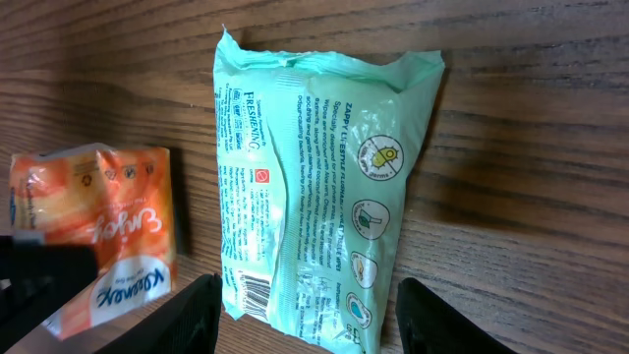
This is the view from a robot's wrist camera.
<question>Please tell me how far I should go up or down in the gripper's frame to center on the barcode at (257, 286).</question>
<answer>down by 2.9 centimeters</answer>
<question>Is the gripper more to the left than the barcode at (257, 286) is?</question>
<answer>no</answer>
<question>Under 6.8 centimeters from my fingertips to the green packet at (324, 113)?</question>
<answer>yes</answer>
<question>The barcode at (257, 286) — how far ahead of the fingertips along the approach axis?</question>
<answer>~3.3 centimeters</answer>
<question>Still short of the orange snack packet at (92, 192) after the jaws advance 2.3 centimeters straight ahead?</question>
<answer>yes</answer>
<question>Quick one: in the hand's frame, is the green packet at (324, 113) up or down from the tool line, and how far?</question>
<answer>up by 4.9 centimeters</answer>
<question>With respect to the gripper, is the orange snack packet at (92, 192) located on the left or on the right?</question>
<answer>left</answer>
